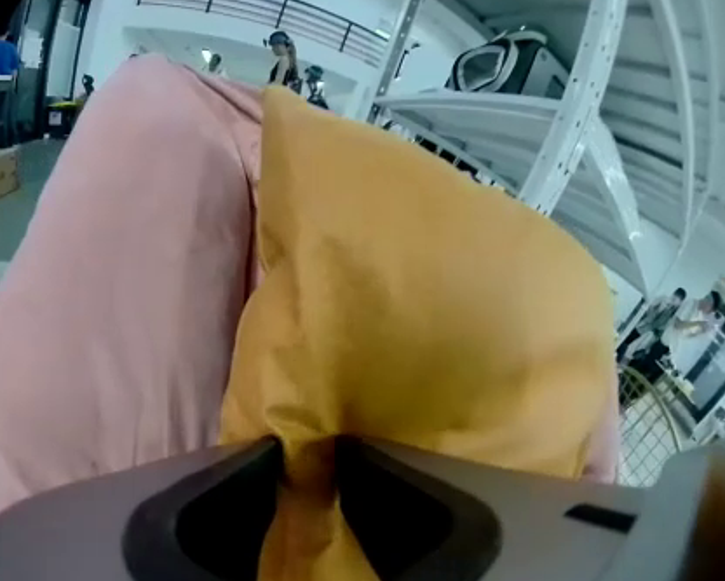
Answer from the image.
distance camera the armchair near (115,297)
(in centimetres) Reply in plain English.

Measured from the camera, the armchair near (115,297) is 9 cm away.

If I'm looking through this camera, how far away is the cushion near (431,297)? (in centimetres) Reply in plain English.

Relative to the camera, the cushion near (431,297) sits at a depth of 10 cm.

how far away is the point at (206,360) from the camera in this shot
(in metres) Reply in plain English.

The point at (206,360) lies at roughly 0.13 m from the camera.

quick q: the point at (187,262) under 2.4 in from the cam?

no

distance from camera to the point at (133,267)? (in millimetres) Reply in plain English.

The camera is separated from the point at (133,267) by 96 mm.

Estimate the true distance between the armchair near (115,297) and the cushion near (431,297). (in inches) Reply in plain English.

The distance from the armchair near (115,297) to the cushion near (431,297) is 5 in.

